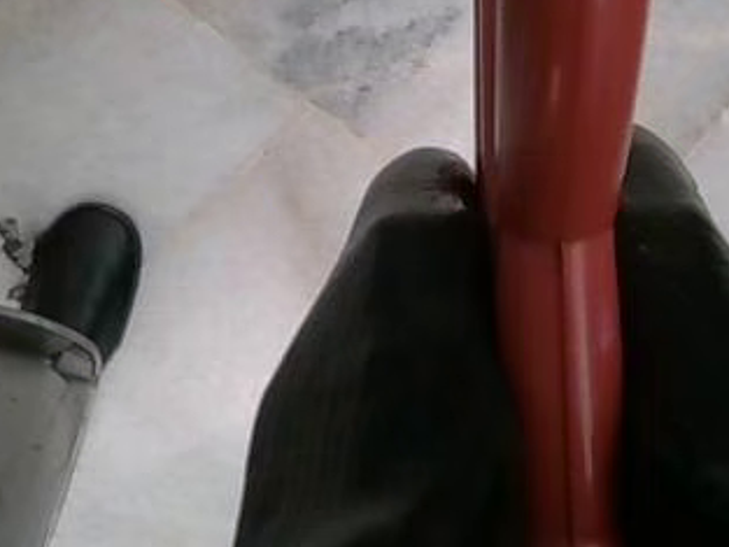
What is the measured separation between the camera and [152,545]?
2.312ft

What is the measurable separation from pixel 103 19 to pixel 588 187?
60.9 cm

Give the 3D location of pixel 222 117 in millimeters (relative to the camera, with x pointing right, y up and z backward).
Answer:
(-97, 108, -644)

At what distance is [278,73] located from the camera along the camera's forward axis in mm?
642

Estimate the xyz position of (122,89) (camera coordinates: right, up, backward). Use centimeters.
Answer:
(-16.4, 12.5, -63.1)

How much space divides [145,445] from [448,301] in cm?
65.5

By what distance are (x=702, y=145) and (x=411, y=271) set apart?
68.4cm

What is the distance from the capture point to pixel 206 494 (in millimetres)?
702

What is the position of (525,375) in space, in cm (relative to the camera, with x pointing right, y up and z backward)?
(1.1, -0.7, -6.4)

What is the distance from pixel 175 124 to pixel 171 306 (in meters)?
0.127

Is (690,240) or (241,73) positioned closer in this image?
(690,240)

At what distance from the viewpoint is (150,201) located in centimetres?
65.1

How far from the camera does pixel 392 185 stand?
80 millimetres

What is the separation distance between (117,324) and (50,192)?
10.1 centimetres

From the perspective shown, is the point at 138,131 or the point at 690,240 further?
the point at 138,131

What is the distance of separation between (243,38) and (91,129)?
119 mm

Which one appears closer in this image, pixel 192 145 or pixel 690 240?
pixel 690 240

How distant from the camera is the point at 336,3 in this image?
0.636 metres

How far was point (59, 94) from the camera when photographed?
2.055 feet

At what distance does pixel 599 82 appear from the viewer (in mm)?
60

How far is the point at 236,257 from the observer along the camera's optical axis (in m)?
0.668
